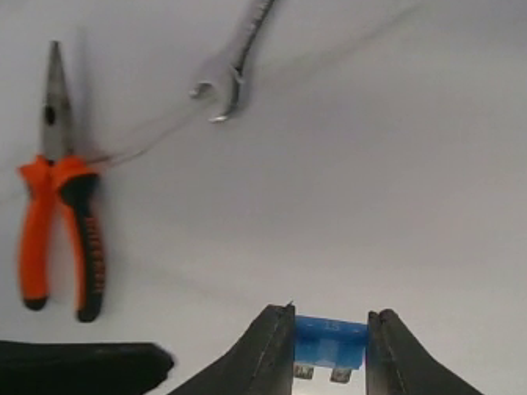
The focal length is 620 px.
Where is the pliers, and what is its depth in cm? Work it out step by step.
Pixel: (60, 179)
Edge pixels: (25, 182), (96, 182)
Span in pixels = 96 - 25 = 71 px
Actual span: about 4.2 cm
Depth = focal length * actual span / span in pixels = 620 * 4.2 / 71 = 36.7 cm
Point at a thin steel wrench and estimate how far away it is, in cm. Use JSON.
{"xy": [223, 77], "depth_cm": 31.8}
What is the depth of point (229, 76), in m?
0.32
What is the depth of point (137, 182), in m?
0.35
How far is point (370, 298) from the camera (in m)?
0.30
